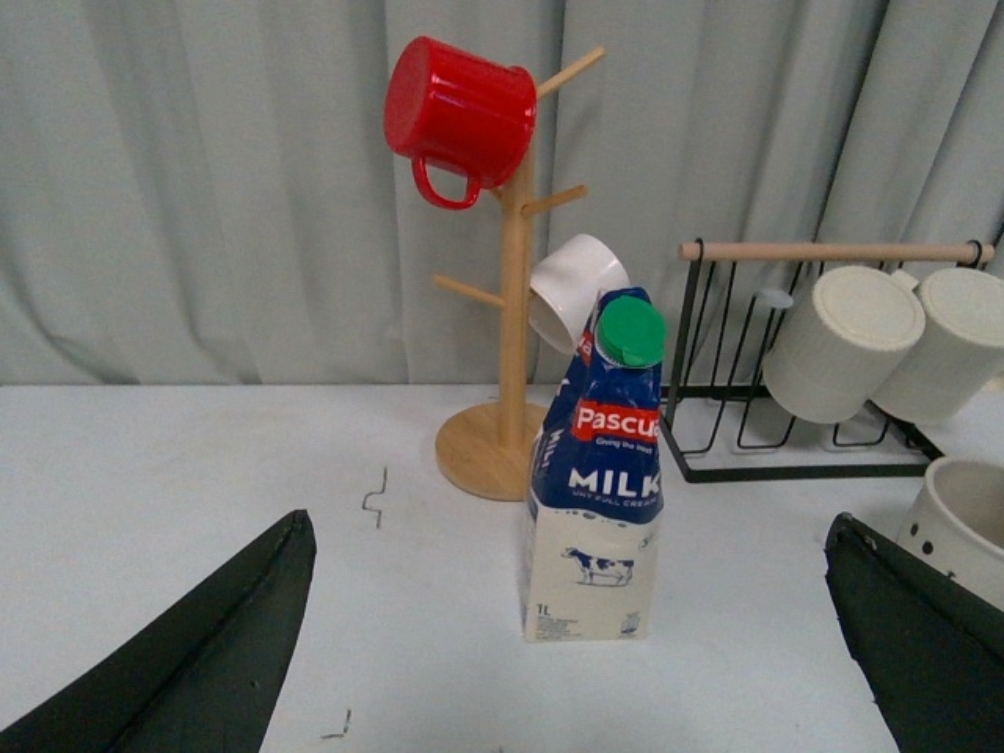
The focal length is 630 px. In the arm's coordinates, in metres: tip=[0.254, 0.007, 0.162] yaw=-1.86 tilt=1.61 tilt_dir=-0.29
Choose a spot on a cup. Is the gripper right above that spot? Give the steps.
Cup: at (960, 526)
Spot straight below the gripper: below the picture
Offset right in the picture: about 0.255 m
Offset up in the picture: about 0.191 m
Picture right, in the arm's axes = (cos(yaw), sin(yaw)) = (cos(-1.86), sin(-1.86)) = (-0.285, -0.958)
Picture up, in the arm's axes = (-sin(yaw), cos(yaw)) = (0.958, -0.285)
Move = offset right * picture right + offset up * picture up = 0.255 * (-0.285, -0.958) + 0.191 * (0.958, -0.285) = (0.110, -0.299) m
Goal = tip + move = (0.254, 0.007) + (0.110, -0.299) = (0.364, -0.292) m
Distance to move = sqrt(0.110^2 + (-0.299)^2) = 0.319 m
Lined up (within 0.02 m)? 0.319 >= 0.02, so no
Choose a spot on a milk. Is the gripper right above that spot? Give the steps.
Milk: at (595, 488)
Spot straight below the gripper: below the picture
Offset right in the picture: about 0.041 m
Offset up in the picture: about 0.161 m
Picture right, in the arm's axes = (cos(yaw), sin(yaw)) = (cos(-1.86), sin(-1.86)) = (-0.285, -0.958)
Picture up, in the arm's axes = (-sin(yaw), cos(yaw)) = (0.958, -0.285)
Move = offset right * picture right + offset up * picture up = 0.041 * (-0.285, -0.958) + 0.161 * (0.958, -0.285) = (0.143, -0.085) m
Goal = tip + move = (0.254, 0.007) + (0.143, -0.085) = (0.397, -0.078) m
Distance to move = sqrt(0.143^2 + (-0.085)^2) = 0.166 m
Lined up (within 0.02 m)? 0.166 >= 0.02, so no
